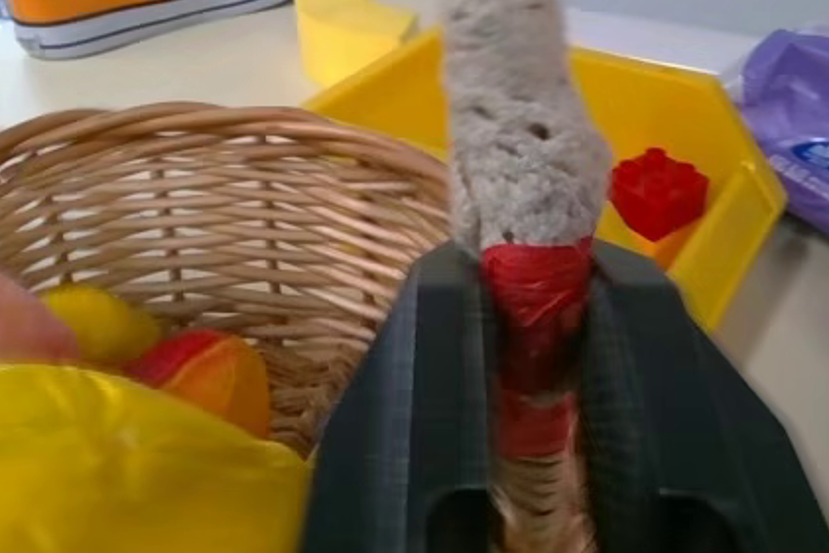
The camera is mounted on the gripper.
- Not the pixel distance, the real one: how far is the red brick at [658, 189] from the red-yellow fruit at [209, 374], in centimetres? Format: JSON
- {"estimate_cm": 20}
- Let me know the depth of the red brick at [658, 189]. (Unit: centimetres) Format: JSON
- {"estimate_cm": 32}
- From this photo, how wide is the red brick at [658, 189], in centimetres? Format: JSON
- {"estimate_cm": 4}
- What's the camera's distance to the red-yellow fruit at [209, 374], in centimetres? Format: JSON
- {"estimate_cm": 20}
